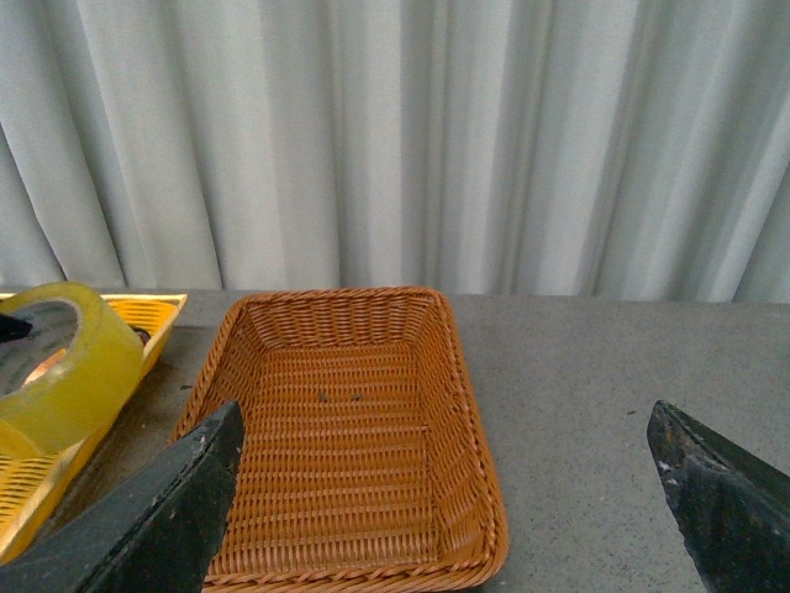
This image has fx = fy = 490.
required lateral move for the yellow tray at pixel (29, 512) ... Left.
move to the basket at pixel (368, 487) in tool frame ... Left by 31 millimeters, down by 260 millimeters, forward by 194 millimeters.
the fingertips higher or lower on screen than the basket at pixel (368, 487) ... Higher.
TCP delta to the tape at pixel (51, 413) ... Left by 227 millimeters, down by 145 millimeters, forward by 155 millimeters.
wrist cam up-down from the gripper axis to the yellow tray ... Down by 227 millimeters.
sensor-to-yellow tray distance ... 340 millimeters.
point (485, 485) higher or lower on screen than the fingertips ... Lower.
